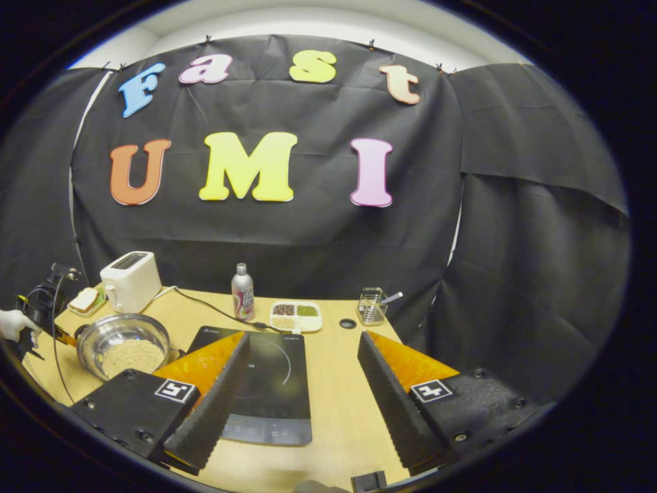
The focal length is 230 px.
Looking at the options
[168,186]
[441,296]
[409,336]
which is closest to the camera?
[168,186]

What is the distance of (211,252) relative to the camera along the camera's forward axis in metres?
0.75

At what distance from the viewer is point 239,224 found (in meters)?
0.75

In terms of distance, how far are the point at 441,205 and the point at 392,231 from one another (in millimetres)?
249

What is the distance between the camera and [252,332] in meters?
0.48

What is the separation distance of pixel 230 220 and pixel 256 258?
0.19 meters

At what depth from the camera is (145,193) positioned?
62.3 centimetres

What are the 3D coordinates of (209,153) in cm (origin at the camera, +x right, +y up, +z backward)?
(-41.9, 38.8, -65.2)

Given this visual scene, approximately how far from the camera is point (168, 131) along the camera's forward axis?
1.884ft

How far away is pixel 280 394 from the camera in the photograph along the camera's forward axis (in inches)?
12.22

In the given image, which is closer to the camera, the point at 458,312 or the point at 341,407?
the point at 341,407

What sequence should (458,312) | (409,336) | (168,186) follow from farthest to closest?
(409,336)
(458,312)
(168,186)

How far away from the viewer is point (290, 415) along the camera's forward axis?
0.26 m

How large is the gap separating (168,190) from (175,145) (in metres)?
0.20

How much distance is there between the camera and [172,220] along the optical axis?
0.68 m

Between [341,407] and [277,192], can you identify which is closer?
[341,407]

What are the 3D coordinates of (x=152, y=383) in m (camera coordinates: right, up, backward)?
(-0.069, -0.064, -0.051)

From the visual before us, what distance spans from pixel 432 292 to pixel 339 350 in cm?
62.9

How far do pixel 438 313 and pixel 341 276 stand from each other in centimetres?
51.4

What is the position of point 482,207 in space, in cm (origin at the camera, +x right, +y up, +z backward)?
(59.6, 17.2, -69.0)

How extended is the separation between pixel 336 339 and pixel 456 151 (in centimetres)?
92.3

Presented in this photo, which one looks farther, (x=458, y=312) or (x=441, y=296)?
(x=441, y=296)

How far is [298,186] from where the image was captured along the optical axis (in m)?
0.75
